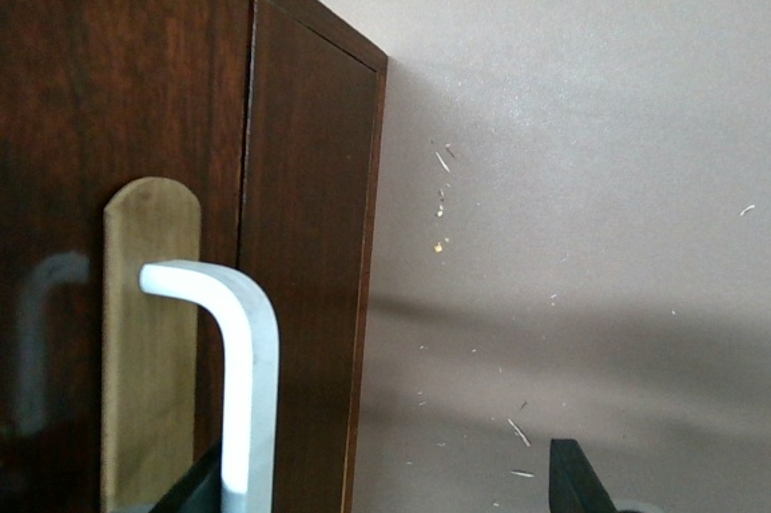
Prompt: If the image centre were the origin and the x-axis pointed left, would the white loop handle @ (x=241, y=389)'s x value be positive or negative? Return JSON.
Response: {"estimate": "positive"}

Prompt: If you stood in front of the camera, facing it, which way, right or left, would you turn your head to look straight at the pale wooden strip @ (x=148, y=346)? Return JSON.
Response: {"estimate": "right"}

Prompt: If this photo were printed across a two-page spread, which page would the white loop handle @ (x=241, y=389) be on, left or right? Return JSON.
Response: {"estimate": "left"}

